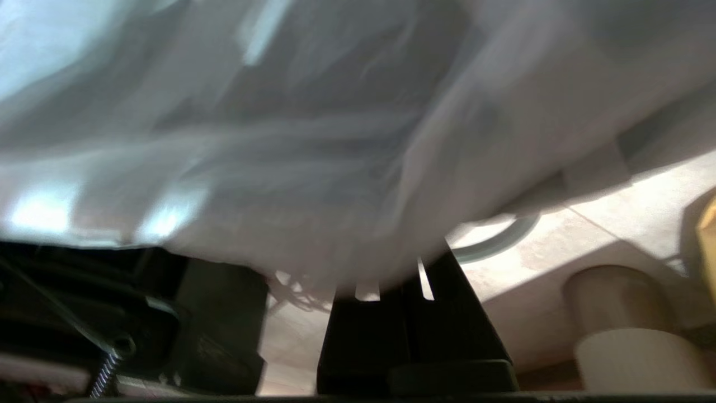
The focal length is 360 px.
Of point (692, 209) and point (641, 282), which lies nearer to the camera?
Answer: point (692, 209)
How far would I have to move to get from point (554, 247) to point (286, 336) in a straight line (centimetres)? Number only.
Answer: 60
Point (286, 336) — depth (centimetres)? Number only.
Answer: 84
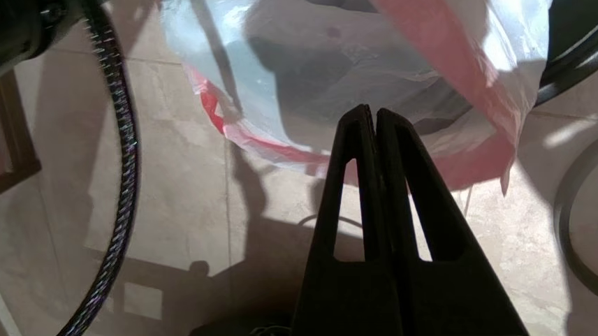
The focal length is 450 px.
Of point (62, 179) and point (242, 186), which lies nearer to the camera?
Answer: point (242, 186)
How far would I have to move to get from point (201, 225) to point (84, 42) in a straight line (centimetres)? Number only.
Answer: 29
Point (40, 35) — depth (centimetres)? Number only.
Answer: 16
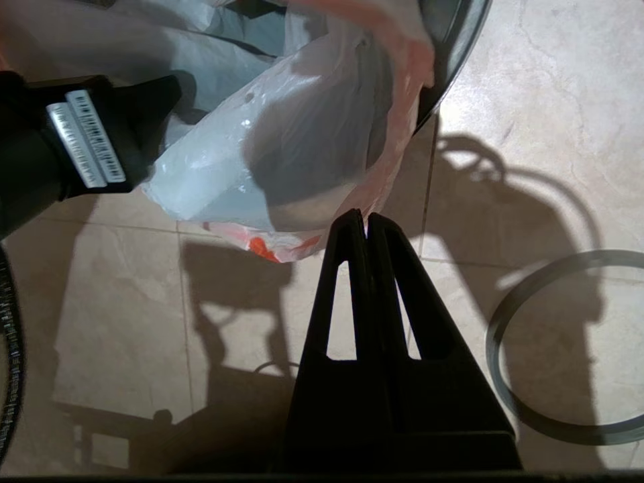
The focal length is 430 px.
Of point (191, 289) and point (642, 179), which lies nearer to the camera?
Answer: point (642, 179)
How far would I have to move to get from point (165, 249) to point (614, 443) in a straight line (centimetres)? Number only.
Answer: 63
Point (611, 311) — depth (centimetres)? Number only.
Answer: 49
